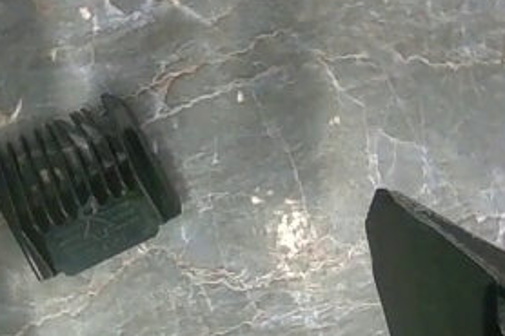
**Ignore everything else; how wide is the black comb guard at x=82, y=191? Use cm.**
4.9

